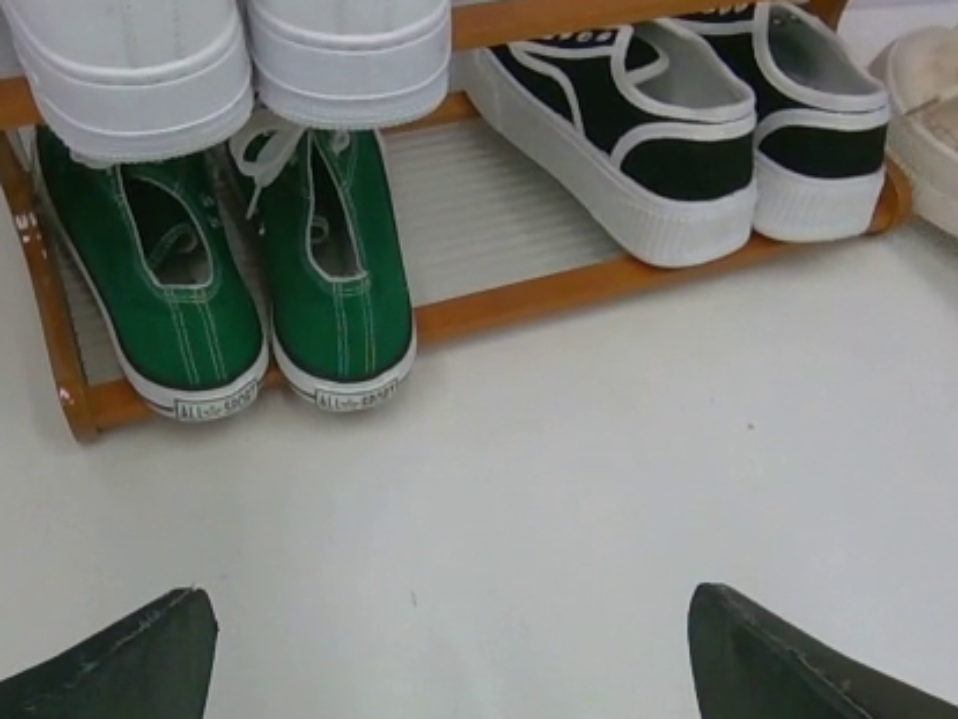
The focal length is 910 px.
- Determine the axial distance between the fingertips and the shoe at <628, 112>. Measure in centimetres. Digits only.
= 36.6
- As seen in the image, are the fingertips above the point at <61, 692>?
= Yes
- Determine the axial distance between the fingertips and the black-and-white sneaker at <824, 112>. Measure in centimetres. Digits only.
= 36.3
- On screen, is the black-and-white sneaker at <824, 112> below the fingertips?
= No
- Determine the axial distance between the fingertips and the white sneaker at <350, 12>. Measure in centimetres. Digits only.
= 22.9
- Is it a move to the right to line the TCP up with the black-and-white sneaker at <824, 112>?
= Yes
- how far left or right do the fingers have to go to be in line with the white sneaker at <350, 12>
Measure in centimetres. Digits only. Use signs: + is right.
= -3.3
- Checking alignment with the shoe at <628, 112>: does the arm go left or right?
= right
